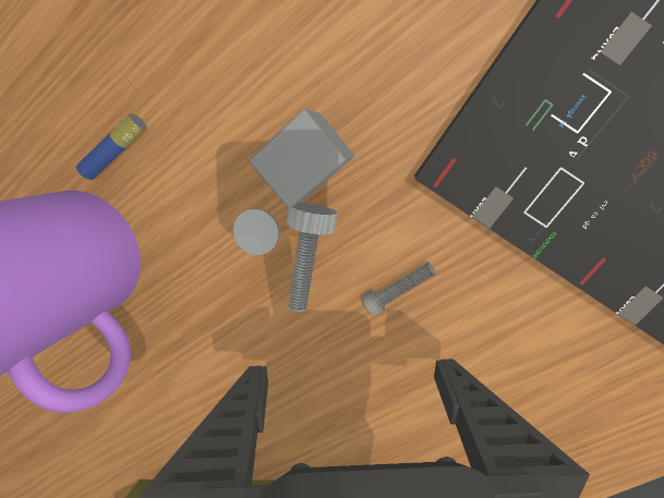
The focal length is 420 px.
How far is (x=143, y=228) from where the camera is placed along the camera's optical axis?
237mm

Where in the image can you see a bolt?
(396, 289)

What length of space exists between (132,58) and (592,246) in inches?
9.35

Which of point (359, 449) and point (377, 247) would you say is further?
point (359, 449)

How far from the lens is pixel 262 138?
0.213 meters

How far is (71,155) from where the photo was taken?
0.232 metres

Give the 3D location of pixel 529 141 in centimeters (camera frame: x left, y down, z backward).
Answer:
(-8.3, -4.5, -17.8)

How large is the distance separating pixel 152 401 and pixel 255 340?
0.087 meters

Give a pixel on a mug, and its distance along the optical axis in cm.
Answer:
[52, 289], 18.1 cm

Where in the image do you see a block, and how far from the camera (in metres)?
(301, 157), 0.175 metres

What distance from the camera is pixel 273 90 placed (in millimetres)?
206

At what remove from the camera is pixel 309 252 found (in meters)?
0.208

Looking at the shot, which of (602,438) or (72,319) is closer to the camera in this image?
(72,319)

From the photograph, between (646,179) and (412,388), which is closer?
(646,179)

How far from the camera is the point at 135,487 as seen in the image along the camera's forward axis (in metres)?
0.279

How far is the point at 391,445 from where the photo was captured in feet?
0.810

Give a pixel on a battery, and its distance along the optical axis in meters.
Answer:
(111, 146), 0.216 meters

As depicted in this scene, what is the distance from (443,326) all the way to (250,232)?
0.375 ft

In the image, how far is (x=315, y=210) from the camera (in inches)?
7.92

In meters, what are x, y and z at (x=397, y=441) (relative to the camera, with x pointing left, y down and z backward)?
(-0.038, 0.113, -0.246)

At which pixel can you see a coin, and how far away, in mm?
(256, 231), 224 mm

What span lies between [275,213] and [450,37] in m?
0.117
